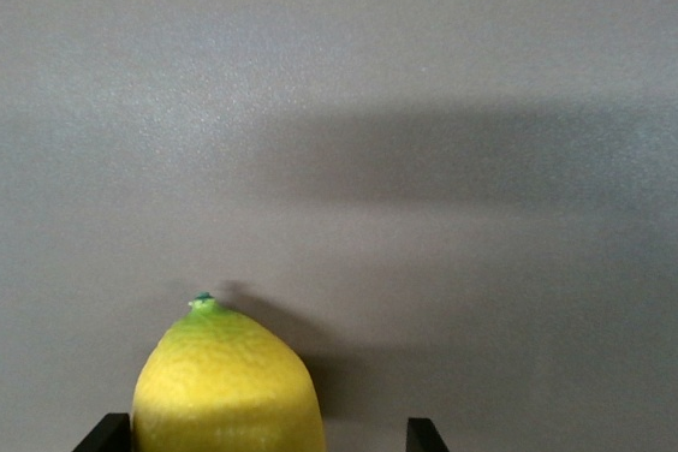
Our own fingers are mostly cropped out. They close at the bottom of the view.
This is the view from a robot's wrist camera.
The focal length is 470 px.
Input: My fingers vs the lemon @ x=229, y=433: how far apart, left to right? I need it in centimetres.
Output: About 0.9 centimetres to the left.
